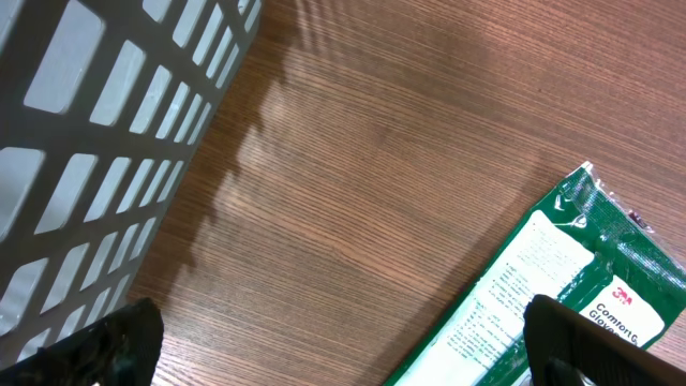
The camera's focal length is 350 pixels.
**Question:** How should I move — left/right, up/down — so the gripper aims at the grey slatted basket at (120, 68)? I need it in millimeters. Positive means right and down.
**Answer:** -66, -61

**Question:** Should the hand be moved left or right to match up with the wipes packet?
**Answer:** right

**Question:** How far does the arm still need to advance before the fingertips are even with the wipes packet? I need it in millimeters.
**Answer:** 132

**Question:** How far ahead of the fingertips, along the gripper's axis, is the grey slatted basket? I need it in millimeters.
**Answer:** 37

